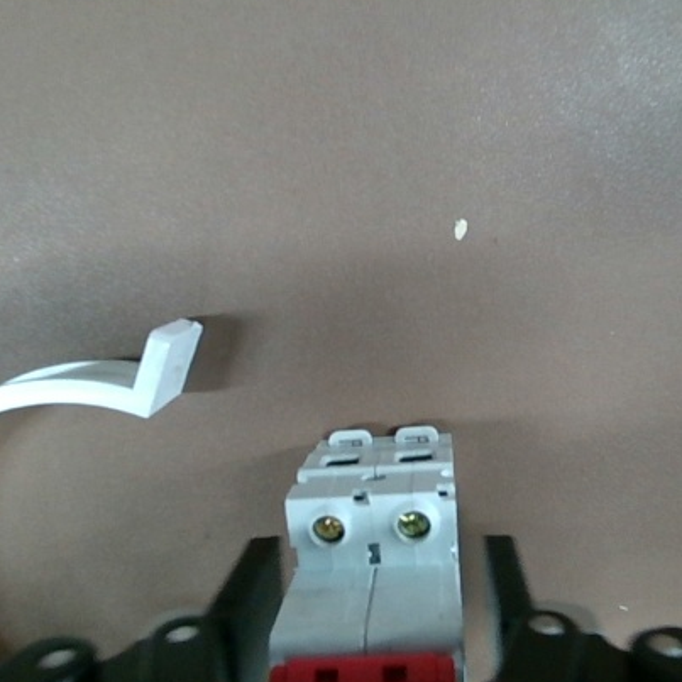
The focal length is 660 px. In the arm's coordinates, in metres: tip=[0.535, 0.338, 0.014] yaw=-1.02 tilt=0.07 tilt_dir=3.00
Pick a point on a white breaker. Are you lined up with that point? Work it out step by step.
White breaker: pixel (373, 583)
Spot straight below the gripper: (380, 567)
Error right in the image ≈ 0.002 m
Error up in the image ≈ 0.014 m (as if seen from straight overhead; perspective puts the point's pixel below the landing spot)
Image right, in the arm's axes = (cos(yaw), sin(yaw)) = (cos(-1.02), sin(-1.02)) = (0.523, -0.852)
Image up, in the arm's axes = (-sin(yaw), cos(yaw)) = (0.852, 0.523)
Move = error right * image right + error up * image up = 0.002 * (0.523, -0.852) + 0.014 * (0.852, 0.523) = (0.013, 0.006) m
Goal = tip + move = (0.535, 0.338) + (0.013, 0.006) = (0.548, 0.344) m
Length of the move = sqrt(0.013^2 + 0.006^2) = 0.014 m
Lined up (within 0.02 m)? 0.014 < 0.02, so yes
